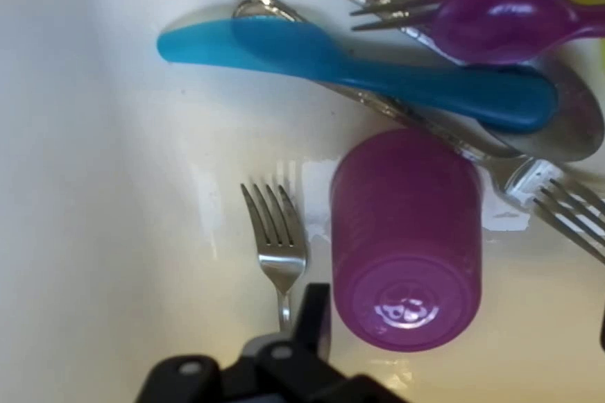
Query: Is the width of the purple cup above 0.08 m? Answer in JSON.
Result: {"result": false}
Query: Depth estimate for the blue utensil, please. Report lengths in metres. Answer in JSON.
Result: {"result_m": 0.210}
